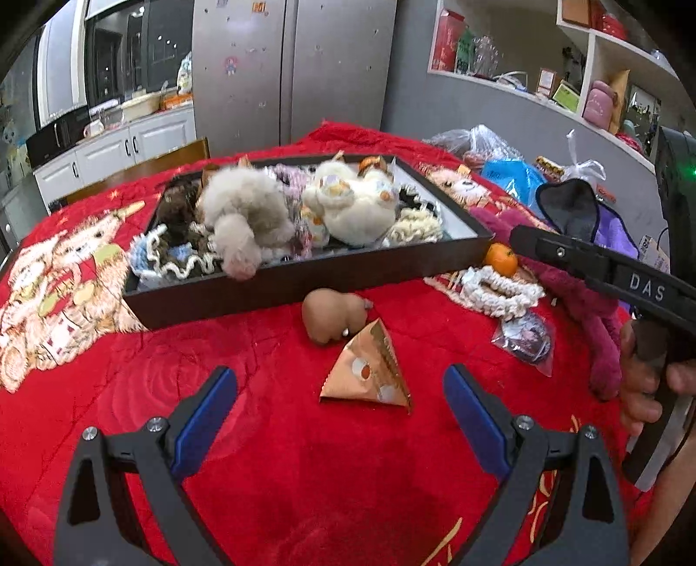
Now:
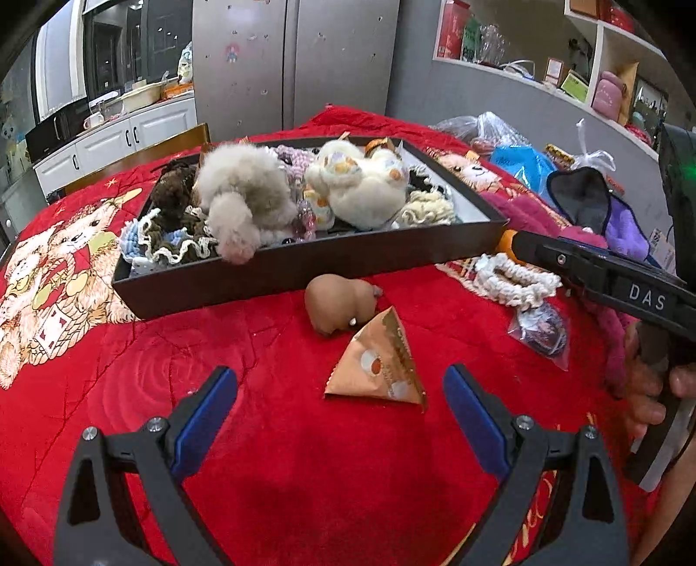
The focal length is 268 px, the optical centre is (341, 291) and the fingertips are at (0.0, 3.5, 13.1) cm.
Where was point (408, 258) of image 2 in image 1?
[398, 273]
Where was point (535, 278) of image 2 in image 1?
[519, 290]
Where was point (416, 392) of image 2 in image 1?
[403, 395]
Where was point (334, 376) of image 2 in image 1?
[328, 381]
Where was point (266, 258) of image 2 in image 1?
[267, 274]
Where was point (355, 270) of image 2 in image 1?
[348, 284]
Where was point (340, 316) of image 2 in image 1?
[334, 327]
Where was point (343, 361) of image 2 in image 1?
[336, 368]
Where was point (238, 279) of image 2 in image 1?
[241, 293]
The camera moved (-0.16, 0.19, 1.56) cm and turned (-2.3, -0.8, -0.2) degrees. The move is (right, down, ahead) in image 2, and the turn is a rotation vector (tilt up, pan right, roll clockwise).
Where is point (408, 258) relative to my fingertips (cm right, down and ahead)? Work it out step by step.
Match in image 1: (398, 273)
Lens distortion: small
With the camera's turn undone = (398, 273) rotated by (2.3, 0.8, 0.2) degrees = (402, 262)
Shift in x = 402 - 408 = -6 px, too small to triangulate
Depth by eye ≈ 19.0 cm
Right of the camera ≈ 4.9 cm
Down from the camera ≈ -2.4 cm
From the fingertips = (right, down, depth) - fingertips = (4.9, -2.4, 19.0) - (0.0, 3.5, 13.1) = (4.9, -5.9, 5.9) cm
Between the fingers? no
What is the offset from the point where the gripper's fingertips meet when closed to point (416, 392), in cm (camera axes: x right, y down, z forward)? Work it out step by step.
Match in image 1: (403, 395)
Lens distortion: too large to triangulate
Depth by eye ≈ 12.0 cm
Right of the camera ≈ 3.7 cm
Down from the camera ≈ 4.9 cm
From the fingertips = (right, down, depth) - fingertips = (3.7, 4.9, 12.0) - (0.0, 3.5, 13.1) = (3.7, 1.4, -1.1) cm
Between the fingers? maybe
